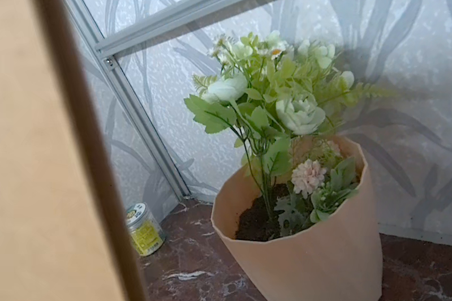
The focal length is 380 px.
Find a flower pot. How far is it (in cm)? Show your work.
Position in the image: (316, 271)
Edges: (240, 265), (376, 220)
Apparent span = sqrt((376 - 240)**2 + (265 - 220)**2) = 143 px
True span ~ 16.3 cm
Distance = focal length * true span / apparent span = 380 * 16.3 / 143 = 43.3 cm
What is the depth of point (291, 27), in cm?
52.6
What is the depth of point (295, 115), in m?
0.411
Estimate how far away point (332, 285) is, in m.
0.440
